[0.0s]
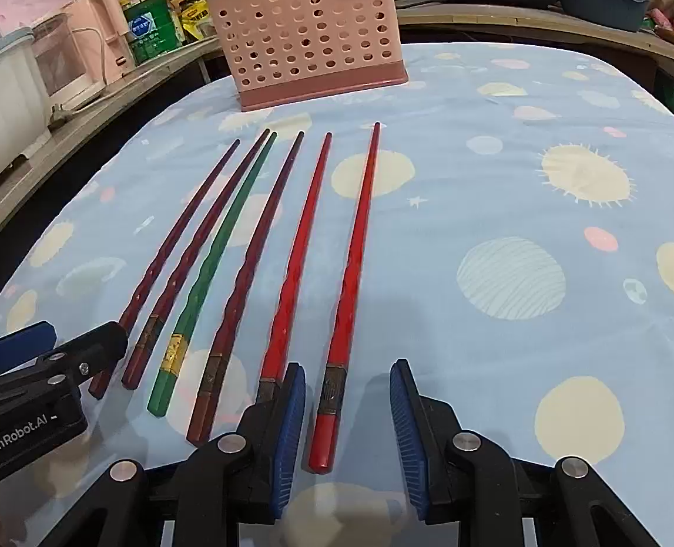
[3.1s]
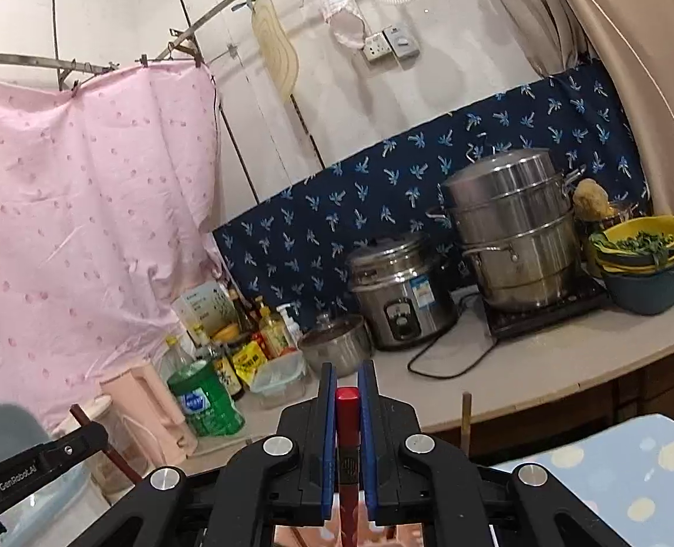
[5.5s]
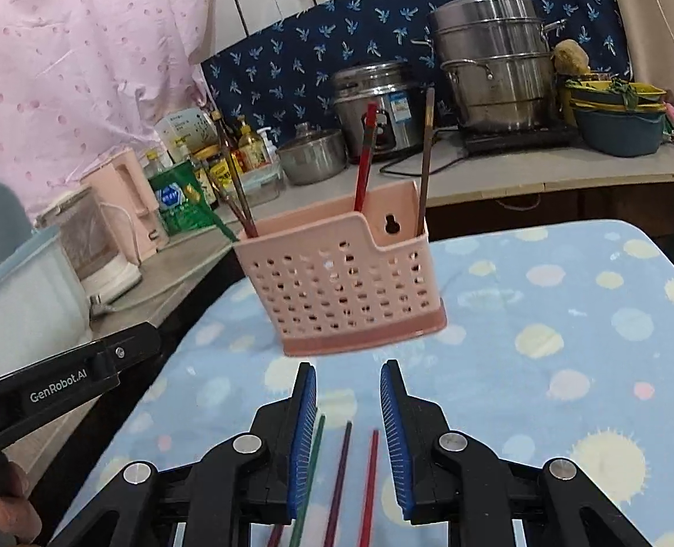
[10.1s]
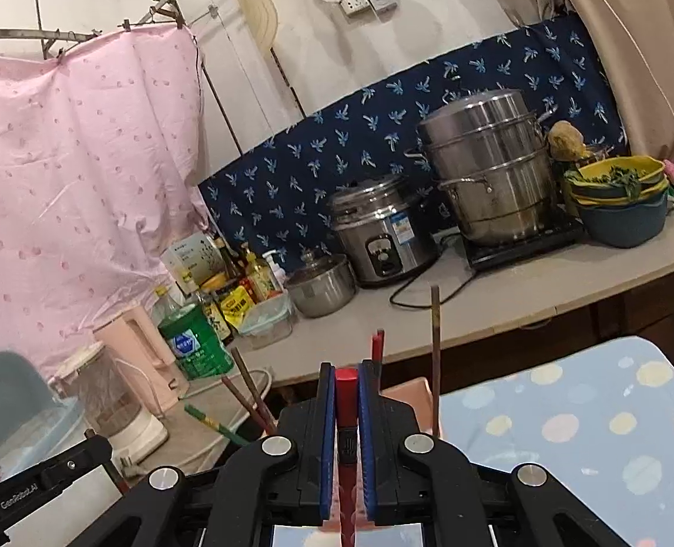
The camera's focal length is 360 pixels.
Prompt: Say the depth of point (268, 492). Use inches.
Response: Roughly 2.6 in from the viewpoint.

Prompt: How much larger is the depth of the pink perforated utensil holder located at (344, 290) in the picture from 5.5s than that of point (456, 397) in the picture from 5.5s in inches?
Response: The pink perforated utensil holder located at (344, 290) in the picture from 5.5s sits 2.7 in further back.

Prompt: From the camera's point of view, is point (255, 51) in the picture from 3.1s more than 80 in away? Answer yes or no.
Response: No

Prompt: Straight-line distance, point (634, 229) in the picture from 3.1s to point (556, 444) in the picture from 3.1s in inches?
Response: About 20.6 in apart.

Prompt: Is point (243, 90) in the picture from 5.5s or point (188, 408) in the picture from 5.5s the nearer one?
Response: That's point (188, 408) in the picture from 5.5s.

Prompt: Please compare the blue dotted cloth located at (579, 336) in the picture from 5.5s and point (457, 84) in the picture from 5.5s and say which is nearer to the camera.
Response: That would be the blue dotted cloth located at (579, 336) in the picture from 5.5s.

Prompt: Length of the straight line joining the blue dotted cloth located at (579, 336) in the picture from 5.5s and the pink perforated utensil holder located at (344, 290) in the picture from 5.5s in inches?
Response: That's roughly 9.2 in.

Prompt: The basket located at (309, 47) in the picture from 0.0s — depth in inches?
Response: I'd estimate 12.3 in.

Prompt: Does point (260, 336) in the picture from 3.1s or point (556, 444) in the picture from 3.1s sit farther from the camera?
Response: It would be point (260, 336) in the picture from 3.1s.

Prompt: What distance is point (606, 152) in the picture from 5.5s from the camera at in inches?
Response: 23.0 in, roughly.

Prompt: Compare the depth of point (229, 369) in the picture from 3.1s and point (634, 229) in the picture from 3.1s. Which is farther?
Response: Point (229, 369) in the picture from 3.1s sits farther back.

